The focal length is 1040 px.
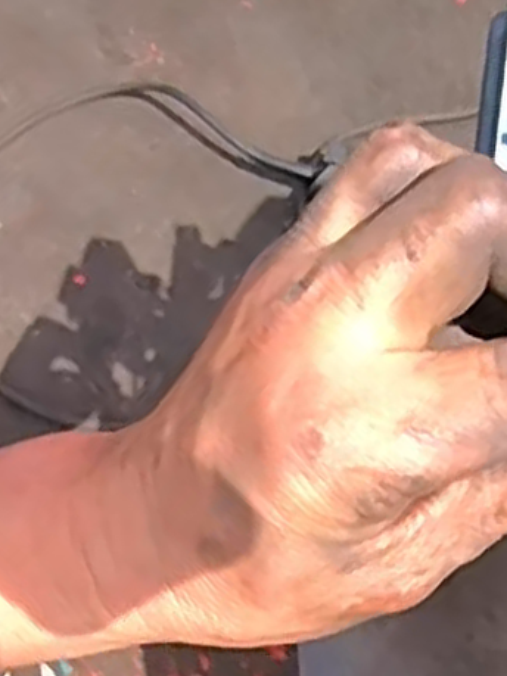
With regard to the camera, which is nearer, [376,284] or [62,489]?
[376,284]

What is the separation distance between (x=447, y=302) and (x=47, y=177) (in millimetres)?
808

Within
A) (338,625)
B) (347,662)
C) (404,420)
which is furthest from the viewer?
(347,662)

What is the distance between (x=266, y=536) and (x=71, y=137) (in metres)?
0.841

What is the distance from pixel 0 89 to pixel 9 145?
0.077m

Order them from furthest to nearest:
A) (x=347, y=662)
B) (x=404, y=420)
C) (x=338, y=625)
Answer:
(x=347, y=662) > (x=338, y=625) > (x=404, y=420)

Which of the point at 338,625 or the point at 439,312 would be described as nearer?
the point at 439,312

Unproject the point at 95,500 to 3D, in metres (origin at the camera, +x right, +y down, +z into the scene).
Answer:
(-0.038, 0.039, 0.244)

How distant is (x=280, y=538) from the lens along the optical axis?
0.664 ft

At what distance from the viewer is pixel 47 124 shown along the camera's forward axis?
1.007 metres

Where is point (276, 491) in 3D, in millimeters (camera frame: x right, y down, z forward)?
(4, 30, 198)

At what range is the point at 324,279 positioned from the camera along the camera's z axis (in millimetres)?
209

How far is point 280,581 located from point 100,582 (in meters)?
0.051

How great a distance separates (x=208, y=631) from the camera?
22.9 cm

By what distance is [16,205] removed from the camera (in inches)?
37.23

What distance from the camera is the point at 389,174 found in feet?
0.702

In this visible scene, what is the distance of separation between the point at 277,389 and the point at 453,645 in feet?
0.638

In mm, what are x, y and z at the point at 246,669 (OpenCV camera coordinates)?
(-5, 233, 716)

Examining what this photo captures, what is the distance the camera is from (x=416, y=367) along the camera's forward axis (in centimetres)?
20.0

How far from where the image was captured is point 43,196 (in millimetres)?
952

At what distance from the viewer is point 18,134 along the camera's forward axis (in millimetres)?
1003

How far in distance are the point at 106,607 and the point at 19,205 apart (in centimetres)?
75.1
